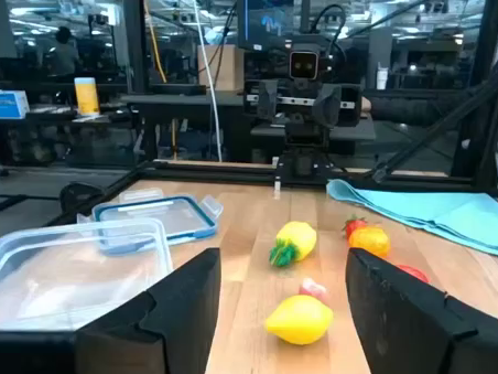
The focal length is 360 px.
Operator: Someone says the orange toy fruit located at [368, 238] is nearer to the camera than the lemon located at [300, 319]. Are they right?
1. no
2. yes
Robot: 1. no
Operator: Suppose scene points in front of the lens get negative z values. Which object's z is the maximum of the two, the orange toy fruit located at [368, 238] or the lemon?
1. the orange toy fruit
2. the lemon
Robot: 2. the lemon
